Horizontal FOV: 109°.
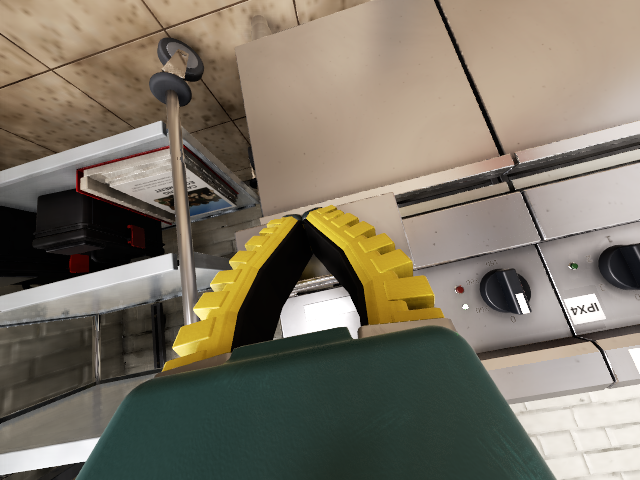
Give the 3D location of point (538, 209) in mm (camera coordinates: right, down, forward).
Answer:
(315, -44, 329)

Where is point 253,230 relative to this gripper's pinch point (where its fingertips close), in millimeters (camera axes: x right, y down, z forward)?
(-47, -4, 48)

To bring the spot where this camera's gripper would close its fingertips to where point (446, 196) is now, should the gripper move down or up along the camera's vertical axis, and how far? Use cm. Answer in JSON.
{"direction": "up", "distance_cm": 6.6}

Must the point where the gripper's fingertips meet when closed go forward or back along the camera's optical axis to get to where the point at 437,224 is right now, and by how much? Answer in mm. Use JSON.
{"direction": "forward", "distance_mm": 205}

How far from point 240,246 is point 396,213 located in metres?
0.127

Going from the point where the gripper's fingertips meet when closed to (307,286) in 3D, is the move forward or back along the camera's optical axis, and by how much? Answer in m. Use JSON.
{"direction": "forward", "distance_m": 0.033}

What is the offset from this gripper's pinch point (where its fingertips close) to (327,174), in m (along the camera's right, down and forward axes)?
(0.020, -0.109, 0.254)

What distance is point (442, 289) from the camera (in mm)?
343

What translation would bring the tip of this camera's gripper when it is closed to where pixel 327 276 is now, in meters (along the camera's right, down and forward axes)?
(0.012, 0.029, 0.014)

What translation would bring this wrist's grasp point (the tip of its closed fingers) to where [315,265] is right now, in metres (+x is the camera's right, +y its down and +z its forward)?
(0.004, 0.024, 0.035)

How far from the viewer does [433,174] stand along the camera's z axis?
1.148 ft

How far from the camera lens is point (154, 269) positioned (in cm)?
43.6

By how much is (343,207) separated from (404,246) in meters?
0.055

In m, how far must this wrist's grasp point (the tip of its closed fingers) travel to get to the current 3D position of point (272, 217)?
0.247

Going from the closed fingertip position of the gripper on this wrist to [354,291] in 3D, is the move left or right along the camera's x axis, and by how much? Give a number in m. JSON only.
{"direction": "right", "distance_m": 0.020}

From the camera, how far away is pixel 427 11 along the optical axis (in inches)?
16.74

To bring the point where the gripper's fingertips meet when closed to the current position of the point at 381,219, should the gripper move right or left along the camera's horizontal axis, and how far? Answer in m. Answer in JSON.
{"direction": "right", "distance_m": 0.054}

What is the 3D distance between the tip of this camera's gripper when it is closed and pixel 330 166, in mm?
285

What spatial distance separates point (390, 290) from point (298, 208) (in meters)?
0.314

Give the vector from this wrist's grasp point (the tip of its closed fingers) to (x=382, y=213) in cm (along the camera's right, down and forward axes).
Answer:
(5.5, -1.6, 3.5)
